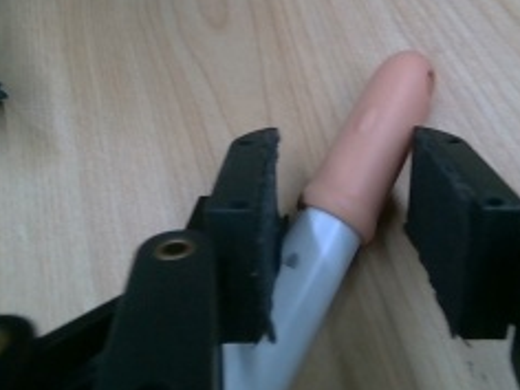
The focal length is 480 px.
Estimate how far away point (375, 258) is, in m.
0.11
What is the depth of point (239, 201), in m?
0.07
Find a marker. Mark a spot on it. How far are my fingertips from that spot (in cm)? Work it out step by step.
Where the fingertips would meet: pixel (343, 171), depth ≈ 11.2 cm
Marker: pixel (373, 135), depth ≈ 9.4 cm
Ahead = object depth - fingertip depth = 9.4 - 11.2 = -1.8 cm
Right of the fingertips ≈ 0.5 cm
Down from the fingertips ≈ -0.8 cm
Straight-line distance = √(ahead² + right² + down²) = √((-1.8)² + 0.5² + (-0.8)²) = 2.0 cm
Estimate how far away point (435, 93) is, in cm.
12.5
